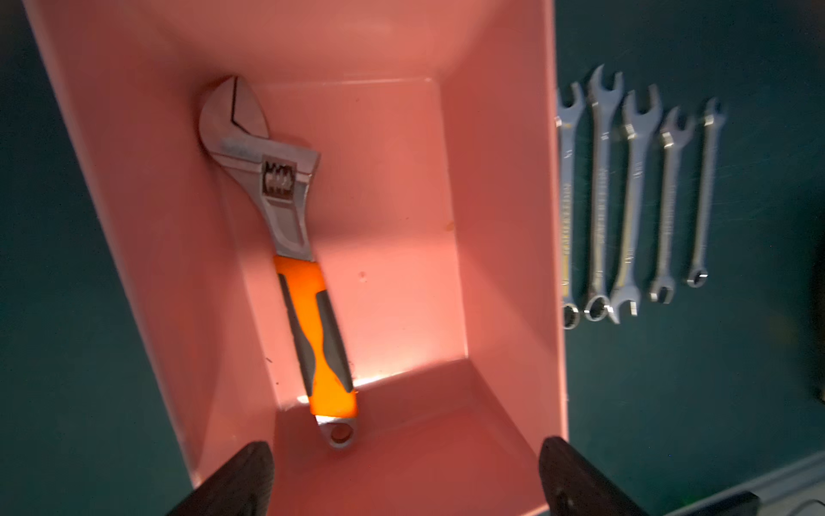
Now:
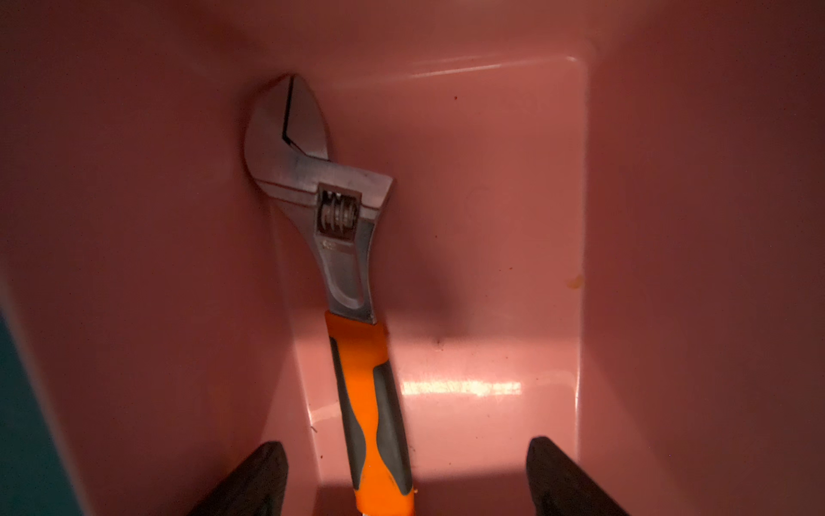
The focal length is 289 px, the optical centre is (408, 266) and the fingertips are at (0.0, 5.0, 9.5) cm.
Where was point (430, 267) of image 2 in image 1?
[349, 218]
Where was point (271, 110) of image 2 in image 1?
[220, 101]
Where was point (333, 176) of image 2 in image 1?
[273, 150]
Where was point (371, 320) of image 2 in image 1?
[310, 259]
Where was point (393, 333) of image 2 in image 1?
[327, 271]
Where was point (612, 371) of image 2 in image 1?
[493, 275]
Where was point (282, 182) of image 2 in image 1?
[233, 154]
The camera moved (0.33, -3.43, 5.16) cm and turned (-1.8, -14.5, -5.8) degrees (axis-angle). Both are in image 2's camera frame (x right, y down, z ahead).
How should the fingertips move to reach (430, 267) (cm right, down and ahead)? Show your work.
Match in image 1: (349, 218)
Lens distortion: small
Corrected for the turn = (349, 218) rotated by (1.8, 14.5, 5.8) degrees = (428, 208)
Shift in y = 208 - 267 = -59 px
Pixels from centre = 208 - 266 = -58 px
Depth = (focal length · move down - pixels from centre · move ahead) / shift = (289 · (-3.43) - (-58) · 5.16) / (-59) = (-991.27 - (-299.28)) / (-59) = -691.99 / (-59) = 11.7 cm
Right of the camera = (x - centre x) · depth / focal length = (430 - 408) · 11.7 / 289 = 0.9 cm
Down from the camera = (y - centre y) · depth / focal length = (267 - 266) · 11.7 / 289 = 0.0 cm
Offset = (right, down, depth) - fingertips = (0.9, 0.0, 11.7) - (0.0, 5.0, 9.5) = (0.9, -5.0, 2.2) cm
Between the fingers? no
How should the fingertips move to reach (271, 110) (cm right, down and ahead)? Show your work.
Match in image 1: (220, 101)
Lens distortion: small
Corrected for the turn = (220, 101) rotated by (1.8, 14.5, 5.8) degrees = (324, 95)
Shift in x = 324 - 271 = 53 px
Pixels from centre = 324 - 408 = -84 px
Depth = (focal length · move right - pixels from centre · move ahead) / shift = (289 · 0.33 - (-84) · 5.16) / 53 = (95.37 - (-433.44)) / 53 = 528.81 / 53 = 10.0 cm
Right of the camera ≈ -4.8 cm
Down from the camera ≈ -5.1 cm
Offset = (right, down, depth) - fingertips = (-4.8, -5.1, 10.0) - (0.0, 5.0, 9.5) = (-4.8, -10.1, 0.5) cm
Between the fingers? no
